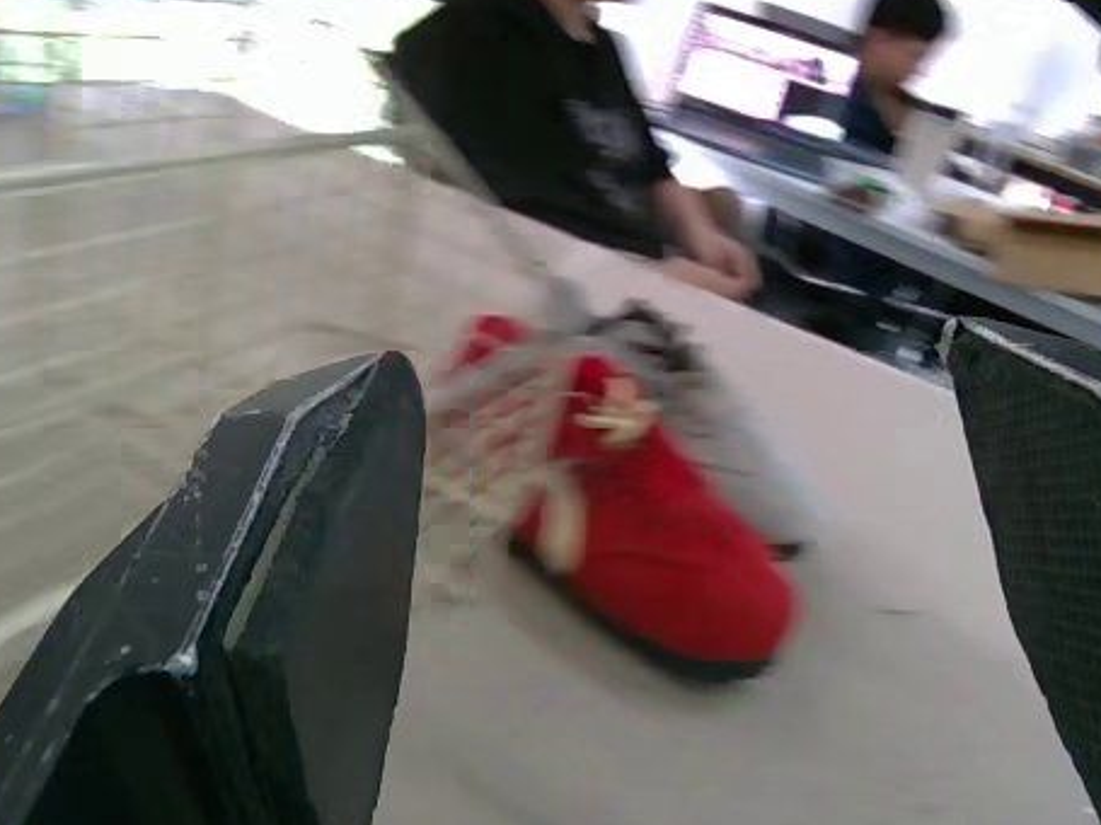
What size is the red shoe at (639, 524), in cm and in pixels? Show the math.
Real size ~ 10.2 cm
Edges: (552, 448), (778, 646)
Size in the image = sqrt((778 - 552)**2 + (646 - 448)**2) = 300 px
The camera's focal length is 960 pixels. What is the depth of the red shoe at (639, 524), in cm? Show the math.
Depth = focal length * real size / size in the image = 960 * 10.2 / 300 = 32.6 cm
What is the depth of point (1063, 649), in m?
0.08
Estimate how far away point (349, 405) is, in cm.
7.9
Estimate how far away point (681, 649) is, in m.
0.31
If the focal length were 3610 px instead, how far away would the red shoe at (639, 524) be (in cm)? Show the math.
Depth = focal length * real size / size in the image = 3610 * 10.2 / 300 = 122.7 cm
